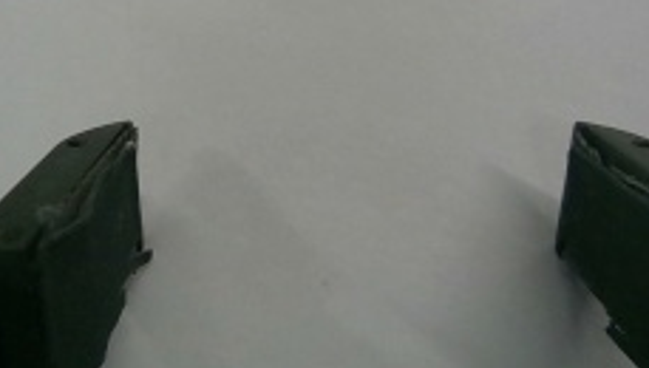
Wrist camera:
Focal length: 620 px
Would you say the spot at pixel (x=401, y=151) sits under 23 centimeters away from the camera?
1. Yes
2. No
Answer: 1
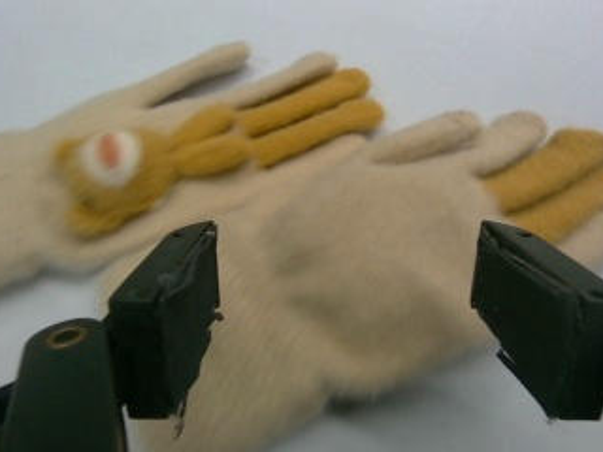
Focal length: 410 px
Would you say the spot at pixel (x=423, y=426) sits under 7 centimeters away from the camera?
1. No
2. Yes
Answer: 1
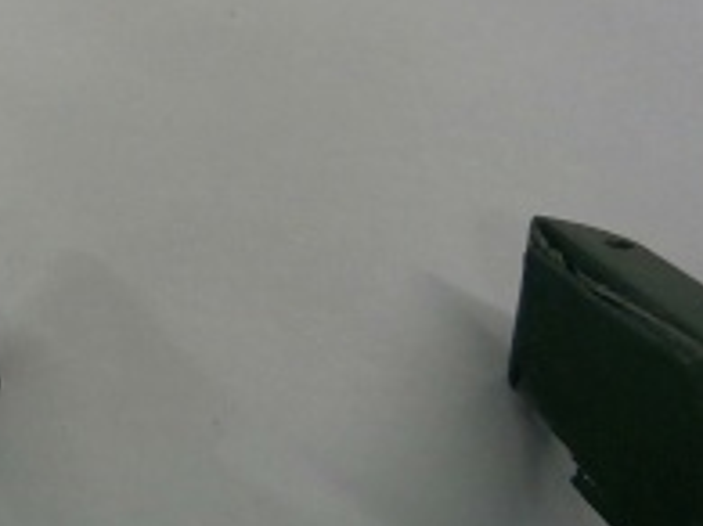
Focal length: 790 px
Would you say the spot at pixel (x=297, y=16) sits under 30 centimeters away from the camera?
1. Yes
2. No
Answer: 1
